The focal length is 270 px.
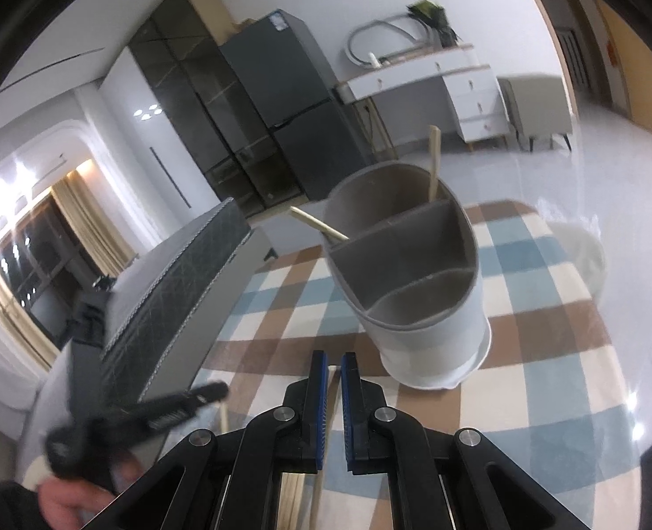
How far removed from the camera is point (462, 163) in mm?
1458

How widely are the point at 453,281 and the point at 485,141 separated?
1.997 metres

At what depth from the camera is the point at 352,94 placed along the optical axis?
1.463 meters

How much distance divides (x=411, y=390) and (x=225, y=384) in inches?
7.03

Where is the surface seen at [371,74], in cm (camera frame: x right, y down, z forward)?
(26.0, -116.7, 135.1)

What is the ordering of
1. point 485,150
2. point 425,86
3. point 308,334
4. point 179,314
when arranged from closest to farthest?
point 308,334 < point 179,314 < point 485,150 < point 425,86

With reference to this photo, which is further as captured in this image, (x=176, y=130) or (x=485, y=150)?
(x=176, y=130)

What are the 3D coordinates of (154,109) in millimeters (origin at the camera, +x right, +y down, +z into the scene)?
(-1528, -1429, 1787)

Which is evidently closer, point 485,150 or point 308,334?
point 308,334

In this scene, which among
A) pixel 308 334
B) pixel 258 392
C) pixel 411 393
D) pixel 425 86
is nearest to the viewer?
pixel 411 393

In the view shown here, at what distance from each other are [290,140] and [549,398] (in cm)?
186.5

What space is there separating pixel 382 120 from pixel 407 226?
2020 mm

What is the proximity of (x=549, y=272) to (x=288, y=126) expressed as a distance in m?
1.746

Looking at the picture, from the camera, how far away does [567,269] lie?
9.26 inches

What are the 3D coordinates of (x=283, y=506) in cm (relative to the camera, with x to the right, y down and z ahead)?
(-4.3, 22.5, 18.0)

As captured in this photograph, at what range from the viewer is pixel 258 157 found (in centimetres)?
194.8

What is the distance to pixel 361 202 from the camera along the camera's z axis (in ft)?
0.743

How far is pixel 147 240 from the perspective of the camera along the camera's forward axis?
2.534 meters

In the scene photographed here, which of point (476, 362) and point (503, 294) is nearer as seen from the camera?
point (476, 362)

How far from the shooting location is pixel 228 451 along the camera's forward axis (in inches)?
2.31

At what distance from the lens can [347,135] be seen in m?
1.615

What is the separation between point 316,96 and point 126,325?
1.566m

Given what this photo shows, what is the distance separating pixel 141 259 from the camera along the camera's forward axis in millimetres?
1554
